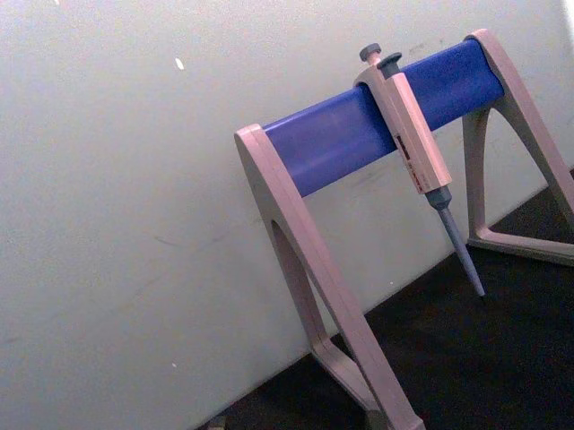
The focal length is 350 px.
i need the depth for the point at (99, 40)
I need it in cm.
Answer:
Depth: 31.1 centimetres.
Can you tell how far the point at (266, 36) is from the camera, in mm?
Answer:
The camera is 358 millimetres from the point at (266, 36).
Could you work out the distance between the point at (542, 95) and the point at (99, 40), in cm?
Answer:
Close to 55.3 centimetres.
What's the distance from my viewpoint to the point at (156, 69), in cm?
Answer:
I'd estimate 33.1 centimetres.
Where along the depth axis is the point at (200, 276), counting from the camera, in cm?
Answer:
Approximately 37.7 centimetres.
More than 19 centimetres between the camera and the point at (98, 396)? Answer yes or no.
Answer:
Yes.
